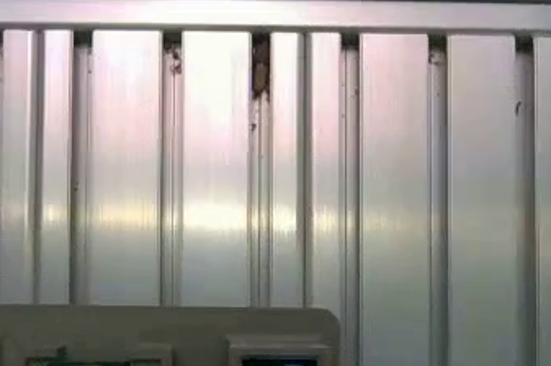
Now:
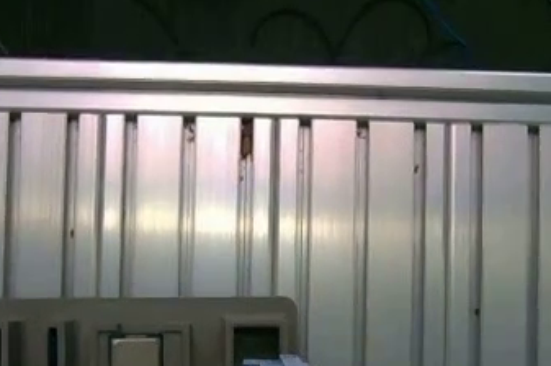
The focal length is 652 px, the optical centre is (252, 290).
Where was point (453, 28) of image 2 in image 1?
out of view
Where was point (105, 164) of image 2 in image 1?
[44, 109]
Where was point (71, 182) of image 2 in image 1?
out of view
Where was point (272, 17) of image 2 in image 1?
out of view
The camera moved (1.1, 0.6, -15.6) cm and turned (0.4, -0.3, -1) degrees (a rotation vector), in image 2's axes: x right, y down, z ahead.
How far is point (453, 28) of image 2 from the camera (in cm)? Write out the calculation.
In image 1: out of view, so can't triangulate
Depth by eye ≈ 129.8 cm
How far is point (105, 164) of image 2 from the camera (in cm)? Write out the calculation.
In image 1: (44, 109)
Lens distortion: small
Corrected for the turn = (44, 109) rotated by (-0.4, 0.3, 1) degrees = (51, 111)
Parallax in x = 51 - 105 = -54 px
Pixels from centre = 51 - 252 = -201 px
Depth = (focal length · move right - pixels from centre · move ahead) / parallax = (652 · 1.1 - (-201) · (-15.6)) / (-54) = (717.2 - 3135.6) / (-54) = -2418.4 / (-54) = 44.8 cm
